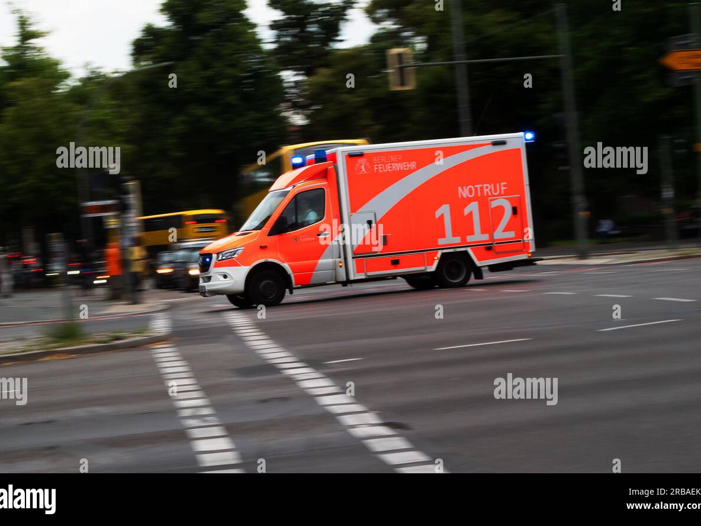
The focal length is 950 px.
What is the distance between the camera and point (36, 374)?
38.0ft

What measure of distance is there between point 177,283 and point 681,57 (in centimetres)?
1746

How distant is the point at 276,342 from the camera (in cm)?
1311

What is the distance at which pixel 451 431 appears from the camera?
6984 millimetres

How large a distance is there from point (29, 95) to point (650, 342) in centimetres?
3740

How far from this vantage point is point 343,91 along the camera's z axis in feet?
177

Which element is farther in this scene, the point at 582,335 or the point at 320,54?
the point at 320,54

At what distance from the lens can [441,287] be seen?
2037cm

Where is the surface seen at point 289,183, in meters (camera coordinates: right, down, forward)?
(-1.25, -1.62, 19.41)

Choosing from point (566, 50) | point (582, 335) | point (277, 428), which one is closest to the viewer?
point (277, 428)

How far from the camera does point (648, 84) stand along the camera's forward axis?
33.4m

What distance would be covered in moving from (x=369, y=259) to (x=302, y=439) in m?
12.4

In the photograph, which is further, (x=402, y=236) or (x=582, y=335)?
(x=402, y=236)

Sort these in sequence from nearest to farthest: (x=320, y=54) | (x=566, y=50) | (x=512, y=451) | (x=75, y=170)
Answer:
(x=512, y=451) < (x=566, y=50) < (x=75, y=170) < (x=320, y=54)

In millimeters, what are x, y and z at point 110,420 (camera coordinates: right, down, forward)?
(-2087, 1367, 8251)

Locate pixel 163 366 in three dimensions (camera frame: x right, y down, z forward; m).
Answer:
(-2.24, 1.25, 11.38)

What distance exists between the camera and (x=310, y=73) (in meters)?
60.7

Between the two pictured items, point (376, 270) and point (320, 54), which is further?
point (320, 54)

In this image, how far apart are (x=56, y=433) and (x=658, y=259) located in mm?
21101

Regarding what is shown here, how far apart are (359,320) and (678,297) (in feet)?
16.7

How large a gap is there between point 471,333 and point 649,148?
25.6 metres

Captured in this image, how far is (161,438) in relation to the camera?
288 inches

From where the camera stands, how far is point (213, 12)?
49380 millimetres
